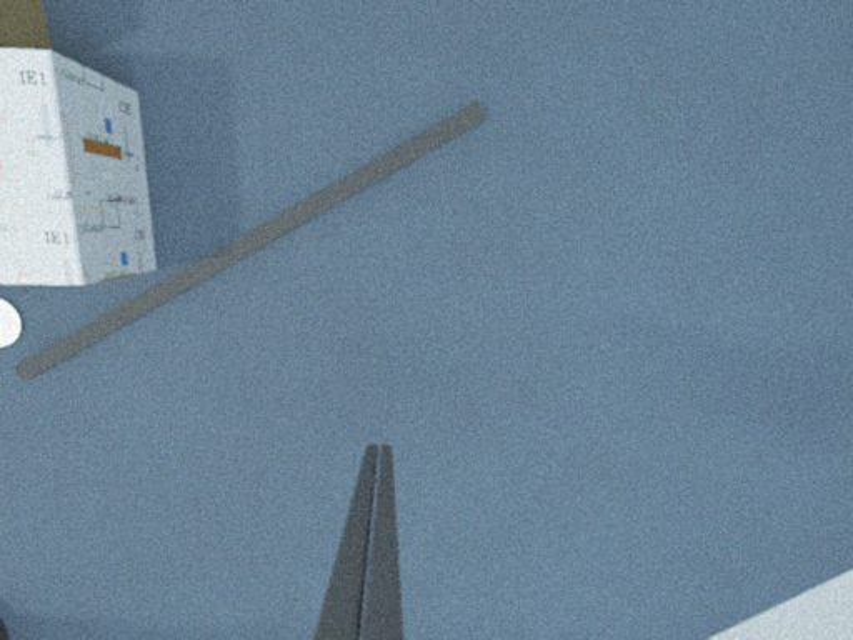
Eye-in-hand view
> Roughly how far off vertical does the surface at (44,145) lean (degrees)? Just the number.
90
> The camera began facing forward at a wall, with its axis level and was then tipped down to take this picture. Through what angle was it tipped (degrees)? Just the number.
77
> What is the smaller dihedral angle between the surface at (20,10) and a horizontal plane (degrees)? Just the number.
90
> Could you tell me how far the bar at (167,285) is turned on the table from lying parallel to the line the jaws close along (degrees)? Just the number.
30
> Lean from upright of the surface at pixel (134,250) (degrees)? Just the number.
0
